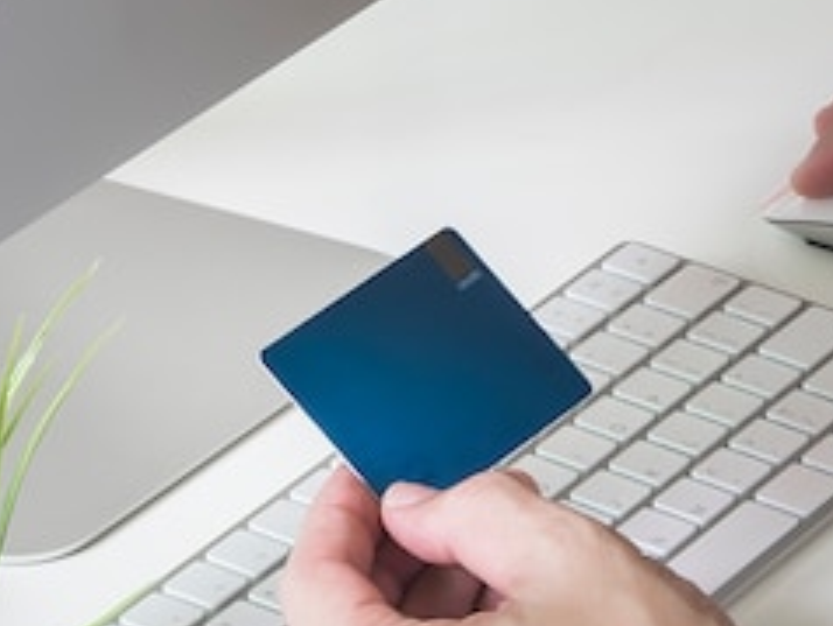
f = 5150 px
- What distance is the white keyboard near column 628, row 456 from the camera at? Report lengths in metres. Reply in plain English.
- It's roughly 1.33 meters from the lens.
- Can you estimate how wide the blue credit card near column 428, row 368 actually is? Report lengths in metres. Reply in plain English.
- Just about 0.07 meters.
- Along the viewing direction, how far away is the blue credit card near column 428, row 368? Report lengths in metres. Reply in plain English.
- Looks like 1.24 meters.
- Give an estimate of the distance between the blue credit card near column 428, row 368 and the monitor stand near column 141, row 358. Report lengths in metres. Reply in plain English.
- 0.16 meters or so.
